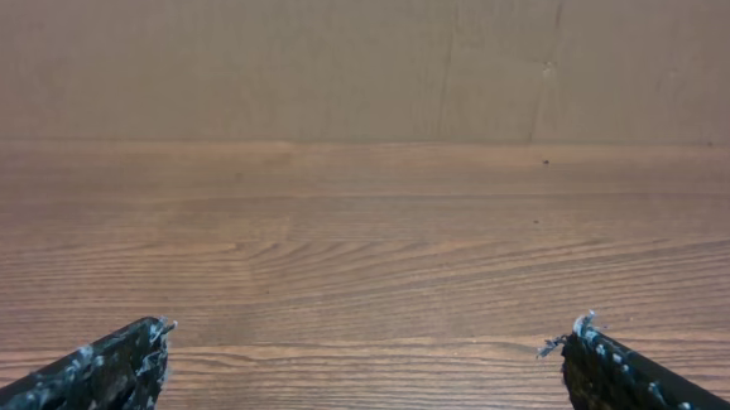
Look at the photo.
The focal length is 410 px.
Between the surface at (142, 408) and the brown cardboard wall at pixel (370, 47), the object deeper in the scene is the brown cardboard wall at pixel (370, 47).
The distance from the camera to the surface at (214, 131) comes out to 60.7 cm.
The depth of the surface at (486, 41) is 56.2 cm.
The range from the camera to the surface at (163, 264) is 37.3 cm.
Taking depth into account, the brown cardboard wall at pixel (370, 47) and the surface at (720, 177) are 51.4 cm apart.
The estimated depth of the surface at (293, 99) from the camera is 58.8 cm.
